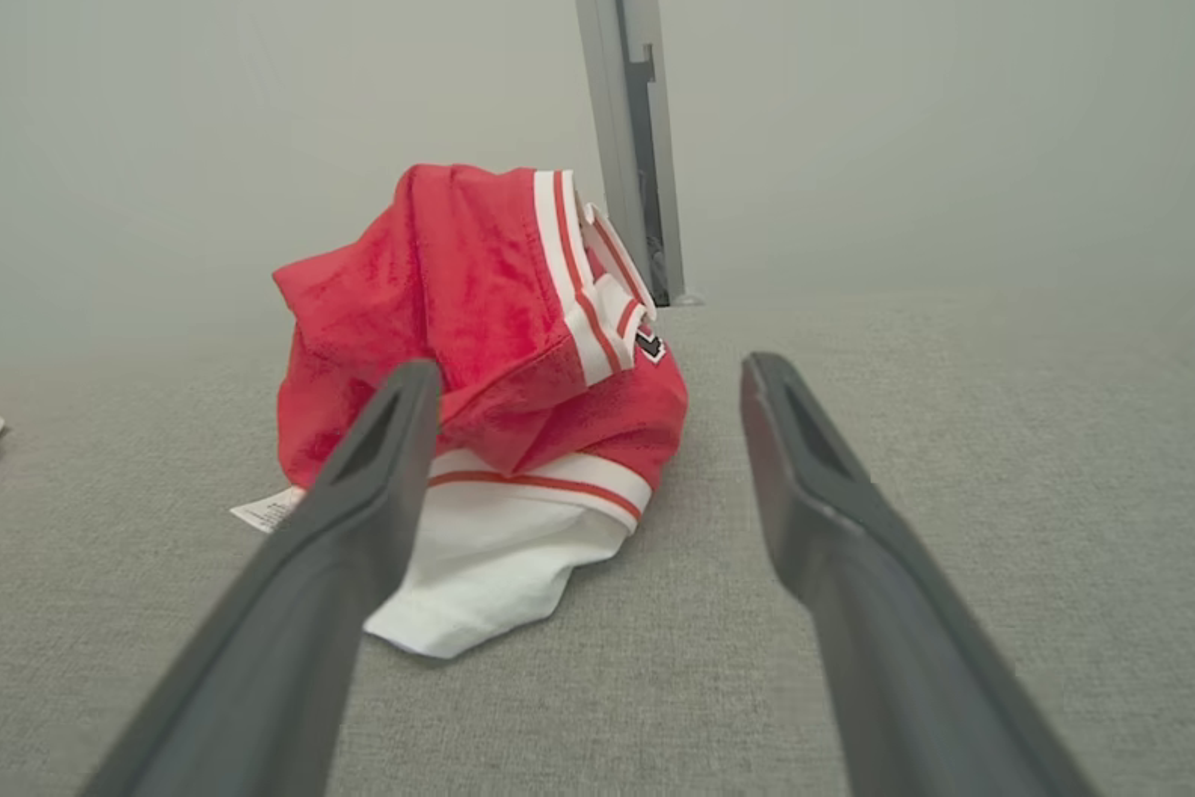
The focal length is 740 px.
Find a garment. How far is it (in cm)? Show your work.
Location: (507, 299)
Endpoints: (373, 222), (572, 573)
Span in the image = sqrt((572 - 373)**2 + (573 - 222)**2) = 403 px
True span ~ 14.7 cm
Distance = focal length * true span / span in the image = 740 * 14.7 / 403 = 27.0 cm
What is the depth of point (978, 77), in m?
0.639
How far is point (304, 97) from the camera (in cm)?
74.6
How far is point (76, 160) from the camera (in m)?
0.817
